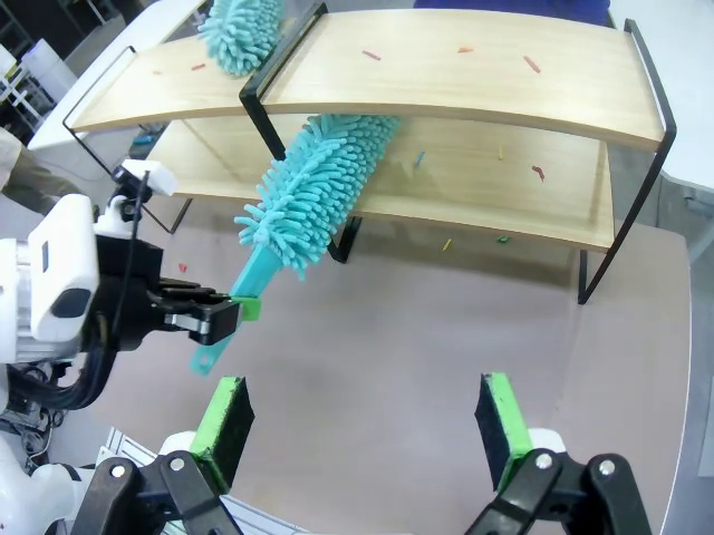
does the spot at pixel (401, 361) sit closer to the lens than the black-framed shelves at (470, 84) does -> No
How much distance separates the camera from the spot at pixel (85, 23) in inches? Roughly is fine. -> Roughly 162 inches
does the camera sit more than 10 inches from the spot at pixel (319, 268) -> Yes
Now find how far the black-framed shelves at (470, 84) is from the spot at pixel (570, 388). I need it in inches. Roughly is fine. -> Roughly 17 inches
